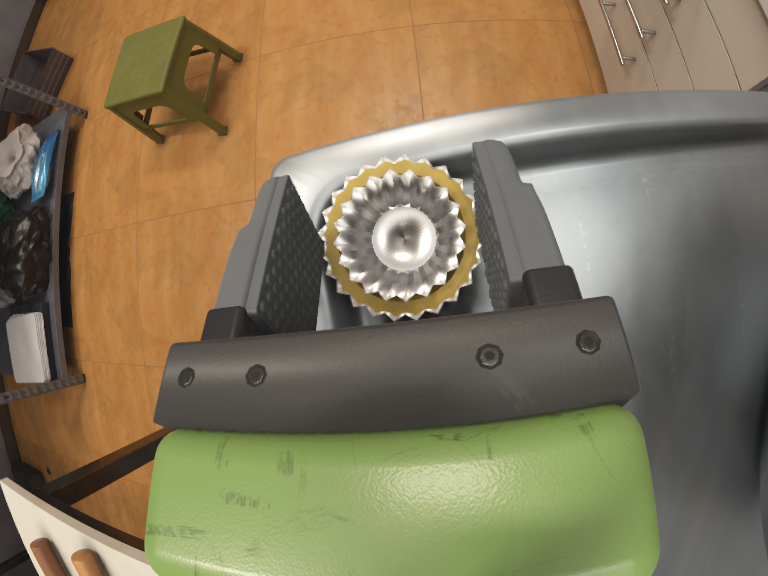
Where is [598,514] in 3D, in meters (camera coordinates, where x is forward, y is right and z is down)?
(0.043, 0.031, 0.033)

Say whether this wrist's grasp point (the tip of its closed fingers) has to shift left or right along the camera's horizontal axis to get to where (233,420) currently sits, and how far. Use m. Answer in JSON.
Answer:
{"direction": "left", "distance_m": 0.030}

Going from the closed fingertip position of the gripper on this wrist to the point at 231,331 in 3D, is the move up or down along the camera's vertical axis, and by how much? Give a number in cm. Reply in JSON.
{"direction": "down", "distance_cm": 4.0}

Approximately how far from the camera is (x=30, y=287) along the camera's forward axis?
1006mm

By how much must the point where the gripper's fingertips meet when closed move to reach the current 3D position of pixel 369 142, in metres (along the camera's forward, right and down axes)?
(0.024, -0.008, -0.030)

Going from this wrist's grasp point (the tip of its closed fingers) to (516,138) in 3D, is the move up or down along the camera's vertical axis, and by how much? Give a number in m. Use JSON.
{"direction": "up", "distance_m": 0.031}

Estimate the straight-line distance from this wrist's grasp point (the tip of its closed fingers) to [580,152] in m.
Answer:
0.093

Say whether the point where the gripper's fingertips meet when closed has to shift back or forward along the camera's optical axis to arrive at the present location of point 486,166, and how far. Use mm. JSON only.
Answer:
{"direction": "back", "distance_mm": 28}

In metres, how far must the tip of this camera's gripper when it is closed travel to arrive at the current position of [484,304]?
0.065

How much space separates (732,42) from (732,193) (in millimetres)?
479

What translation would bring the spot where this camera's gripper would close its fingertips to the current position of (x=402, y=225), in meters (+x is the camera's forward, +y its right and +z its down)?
(0.030, 0.006, 0.004)

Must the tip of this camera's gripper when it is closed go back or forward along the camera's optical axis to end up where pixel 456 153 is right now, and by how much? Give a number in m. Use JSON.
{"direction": "forward", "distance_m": 0.019}

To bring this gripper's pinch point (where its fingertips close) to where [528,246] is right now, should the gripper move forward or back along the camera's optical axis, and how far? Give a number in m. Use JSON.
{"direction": "back", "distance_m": 0.047}

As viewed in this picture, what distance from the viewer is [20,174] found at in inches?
39.76

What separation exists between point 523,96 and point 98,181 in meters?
1.512

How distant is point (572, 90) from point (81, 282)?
5.963 ft

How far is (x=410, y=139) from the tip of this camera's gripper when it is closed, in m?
0.038

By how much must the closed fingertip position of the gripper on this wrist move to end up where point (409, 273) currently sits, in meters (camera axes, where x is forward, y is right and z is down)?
(0.030, 0.009, 0.024)

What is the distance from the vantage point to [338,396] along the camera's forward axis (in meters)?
0.064

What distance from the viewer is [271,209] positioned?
0.109 metres
